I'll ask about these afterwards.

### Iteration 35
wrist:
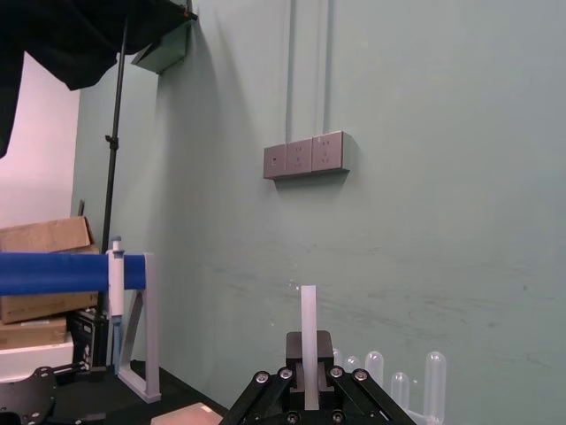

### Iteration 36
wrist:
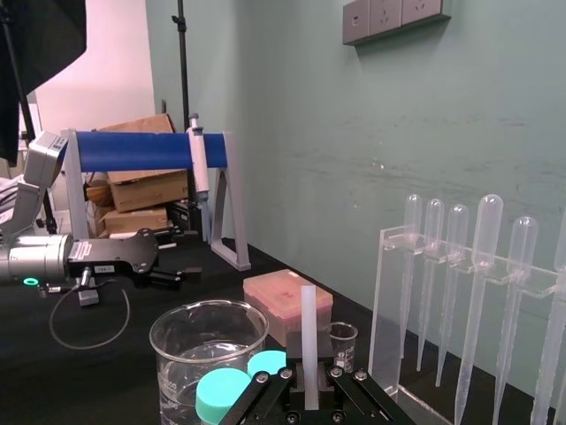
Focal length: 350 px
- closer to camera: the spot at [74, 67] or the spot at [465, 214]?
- Should be the spot at [465, 214].
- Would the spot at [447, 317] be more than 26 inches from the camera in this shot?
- No.
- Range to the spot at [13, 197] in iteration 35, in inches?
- 88.0 inches.
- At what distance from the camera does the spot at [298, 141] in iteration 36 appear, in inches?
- 44.1 inches from the camera.
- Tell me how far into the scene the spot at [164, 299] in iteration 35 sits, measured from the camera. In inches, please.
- The camera is 55.4 inches from the spot at [164, 299] in iteration 35.
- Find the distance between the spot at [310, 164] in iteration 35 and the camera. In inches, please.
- 34.1 inches, roughly.
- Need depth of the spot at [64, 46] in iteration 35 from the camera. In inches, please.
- I'd say 46.4 inches.
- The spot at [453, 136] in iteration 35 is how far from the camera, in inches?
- Somewhere near 26.1 inches.
